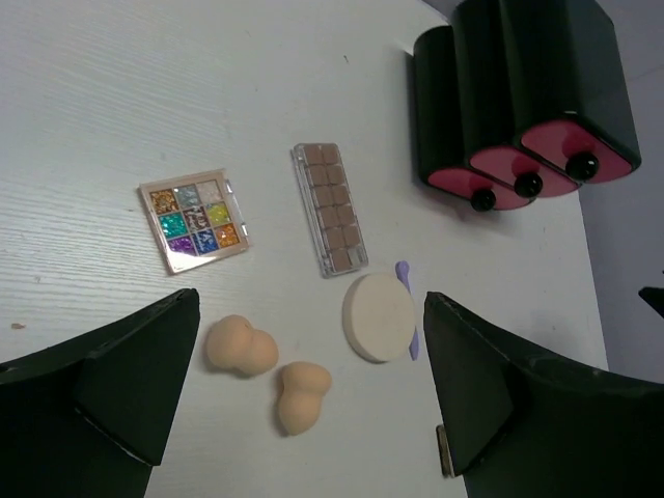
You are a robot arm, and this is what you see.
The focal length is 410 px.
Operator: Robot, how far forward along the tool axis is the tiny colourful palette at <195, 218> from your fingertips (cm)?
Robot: ~14.1 centimetres
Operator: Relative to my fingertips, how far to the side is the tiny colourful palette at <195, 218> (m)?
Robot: 0.097 metres to the left
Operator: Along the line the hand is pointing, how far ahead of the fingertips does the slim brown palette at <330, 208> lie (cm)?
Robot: ~20.1 centimetres
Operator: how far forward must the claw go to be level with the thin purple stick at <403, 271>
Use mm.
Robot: ~186 millimetres
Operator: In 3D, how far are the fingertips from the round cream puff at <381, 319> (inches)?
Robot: ~10.4 inches
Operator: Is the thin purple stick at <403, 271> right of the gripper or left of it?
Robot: right
